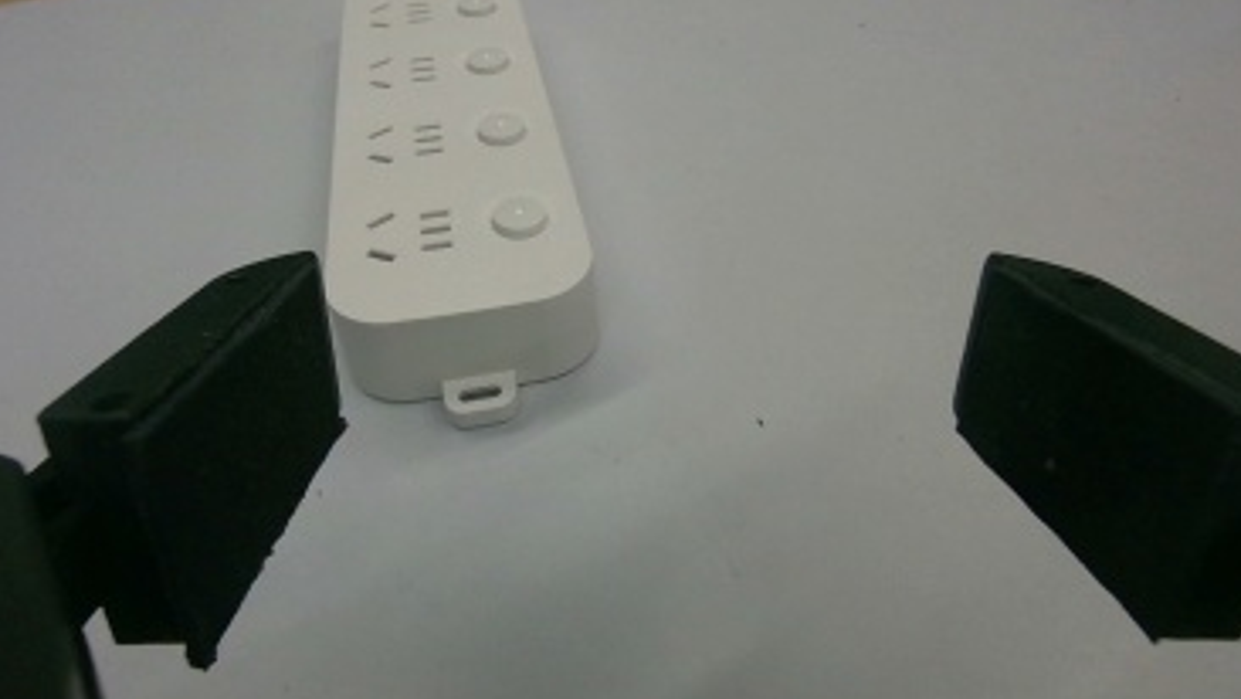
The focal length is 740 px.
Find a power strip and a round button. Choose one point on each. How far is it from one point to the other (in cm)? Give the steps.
Power strip: at (459, 249), depth ≈ 18.9 cm
Round button: at (520, 215), depth ≈ 19.5 cm
Gap across the image ≈ 1.8 cm
Depth gap = 19.5 − 18.9 = 0.6 cm
Total distance = √(gap across the image² + depth gap²) = √(1.8² + 0.6²) = 1.9 cm
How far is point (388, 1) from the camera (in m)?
0.284
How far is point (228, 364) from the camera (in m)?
0.073
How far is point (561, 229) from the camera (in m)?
0.194
